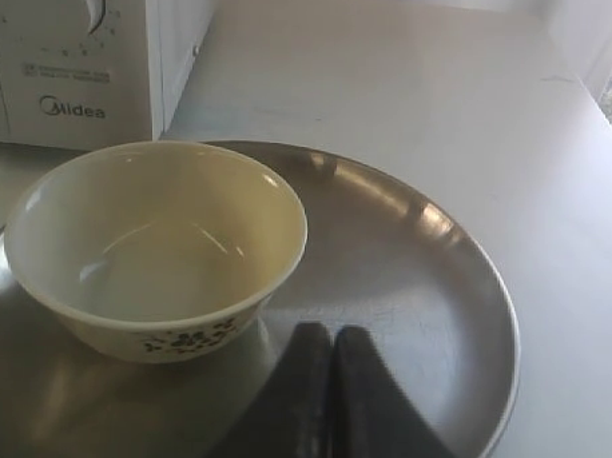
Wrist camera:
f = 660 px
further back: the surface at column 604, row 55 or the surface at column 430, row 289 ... The surface at column 604, row 55
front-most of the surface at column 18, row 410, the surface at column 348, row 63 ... The surface at column 18, row 410
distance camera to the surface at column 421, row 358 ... 33 cm
